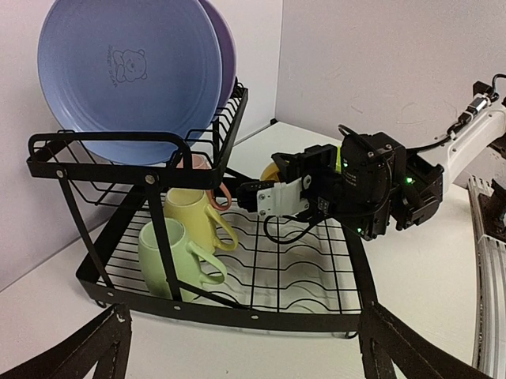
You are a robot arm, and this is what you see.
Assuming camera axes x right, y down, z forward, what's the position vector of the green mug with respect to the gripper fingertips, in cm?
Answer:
(-6.9, 2.8, 21.7)
